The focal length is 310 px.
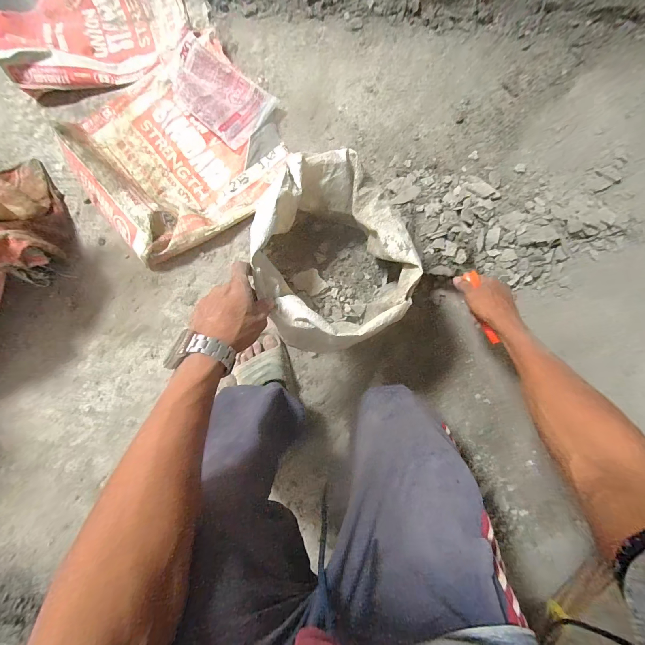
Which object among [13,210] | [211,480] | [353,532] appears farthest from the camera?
[13,210]

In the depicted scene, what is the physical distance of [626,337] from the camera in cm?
72.2

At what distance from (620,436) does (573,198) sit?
60.3 centimetres

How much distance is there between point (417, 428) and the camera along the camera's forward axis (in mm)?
442

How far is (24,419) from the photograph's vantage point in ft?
2.255

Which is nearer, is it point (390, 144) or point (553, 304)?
point (390, 144)

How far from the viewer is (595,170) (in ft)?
2.215

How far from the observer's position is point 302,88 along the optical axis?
0.750 m

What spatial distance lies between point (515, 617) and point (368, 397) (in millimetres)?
308

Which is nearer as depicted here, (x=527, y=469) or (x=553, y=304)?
(x=527, y=469)

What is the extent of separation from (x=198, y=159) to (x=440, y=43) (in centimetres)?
64.7

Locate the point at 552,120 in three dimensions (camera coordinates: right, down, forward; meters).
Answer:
(0.522, -0.457, 0.695)

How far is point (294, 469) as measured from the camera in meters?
0.654

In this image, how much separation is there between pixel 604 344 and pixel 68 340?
130.3 centimetres

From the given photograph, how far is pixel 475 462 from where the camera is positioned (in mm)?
633

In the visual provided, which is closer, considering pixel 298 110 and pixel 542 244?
pixel 542 244

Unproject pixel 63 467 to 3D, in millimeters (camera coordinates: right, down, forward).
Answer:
(-586, 329, 693)

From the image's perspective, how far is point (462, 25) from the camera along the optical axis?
0.732 m

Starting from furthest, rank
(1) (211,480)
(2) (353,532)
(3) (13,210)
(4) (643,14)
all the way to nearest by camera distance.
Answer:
(4) (643,14), (3) (13,210), (2) (353,532), (1) (211,480)

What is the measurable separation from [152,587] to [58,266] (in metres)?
0.766

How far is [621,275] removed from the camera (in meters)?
0.704

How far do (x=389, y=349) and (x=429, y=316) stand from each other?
111 millimetres

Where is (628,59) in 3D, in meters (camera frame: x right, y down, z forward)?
(0.717, -0.615, 0.716)
